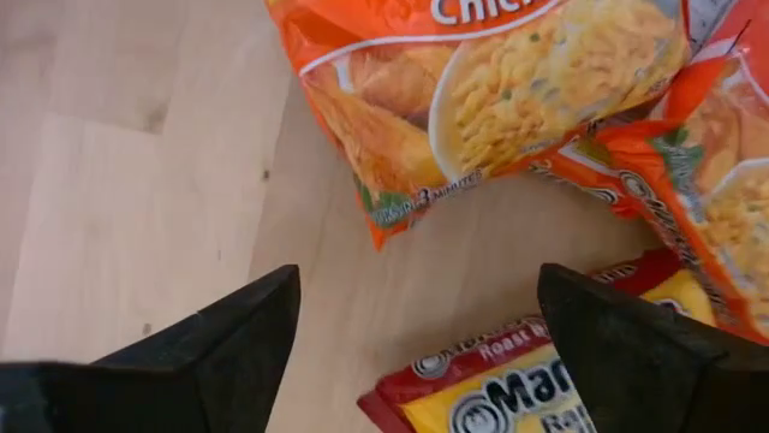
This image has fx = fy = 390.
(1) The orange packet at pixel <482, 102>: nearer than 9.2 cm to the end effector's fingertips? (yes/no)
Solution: yes
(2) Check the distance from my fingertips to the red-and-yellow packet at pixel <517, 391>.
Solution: 2.6 in
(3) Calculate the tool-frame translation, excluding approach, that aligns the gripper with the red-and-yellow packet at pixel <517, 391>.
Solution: 1.5 in to the right, 2.1 in down
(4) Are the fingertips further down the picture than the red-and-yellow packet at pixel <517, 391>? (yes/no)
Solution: no
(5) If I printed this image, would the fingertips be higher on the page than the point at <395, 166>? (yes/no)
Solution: no
